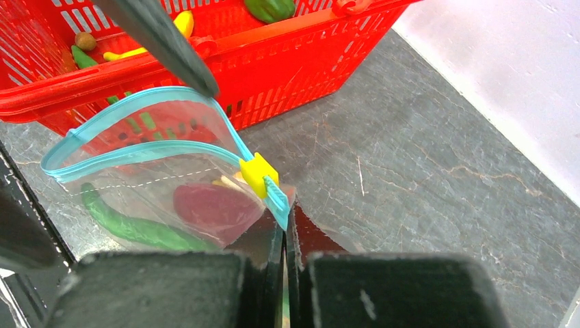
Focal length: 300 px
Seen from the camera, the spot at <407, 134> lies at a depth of 21in.
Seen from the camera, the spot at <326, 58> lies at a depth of 15in.
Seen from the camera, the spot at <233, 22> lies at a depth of 21in.
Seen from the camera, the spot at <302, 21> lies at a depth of 11in.
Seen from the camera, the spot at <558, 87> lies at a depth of 20in.
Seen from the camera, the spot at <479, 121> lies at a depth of 23in.
